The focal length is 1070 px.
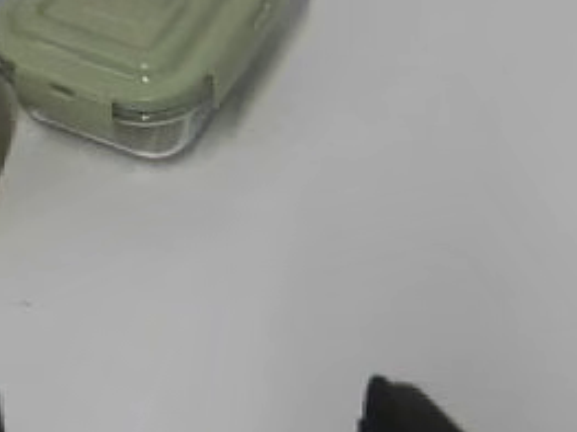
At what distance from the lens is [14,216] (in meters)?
0.452

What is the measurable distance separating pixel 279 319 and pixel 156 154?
8.9 centimetres

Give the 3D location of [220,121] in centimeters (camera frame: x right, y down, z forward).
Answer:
(-3.1, -4.3, 48.5)

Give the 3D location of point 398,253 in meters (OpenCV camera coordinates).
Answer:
(0.044, 0.015, 0.442)

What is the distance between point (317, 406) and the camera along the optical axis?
40.0cm

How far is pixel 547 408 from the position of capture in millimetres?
401

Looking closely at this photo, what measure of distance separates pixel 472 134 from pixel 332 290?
103 mm

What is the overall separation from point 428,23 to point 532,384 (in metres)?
0.195

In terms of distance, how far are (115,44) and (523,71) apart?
0.623ft

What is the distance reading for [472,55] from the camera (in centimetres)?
51.0

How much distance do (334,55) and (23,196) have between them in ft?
0.526

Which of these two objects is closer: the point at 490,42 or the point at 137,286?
the point at 137,286

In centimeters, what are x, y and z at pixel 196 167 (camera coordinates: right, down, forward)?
(-4.0, -2.1, 46.9)

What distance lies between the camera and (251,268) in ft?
1.433

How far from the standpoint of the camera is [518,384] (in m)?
0.406

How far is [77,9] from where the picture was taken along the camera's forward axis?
44.3 centimetres

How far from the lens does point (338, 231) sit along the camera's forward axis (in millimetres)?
449

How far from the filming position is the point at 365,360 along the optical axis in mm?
412

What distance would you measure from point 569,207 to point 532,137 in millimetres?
40
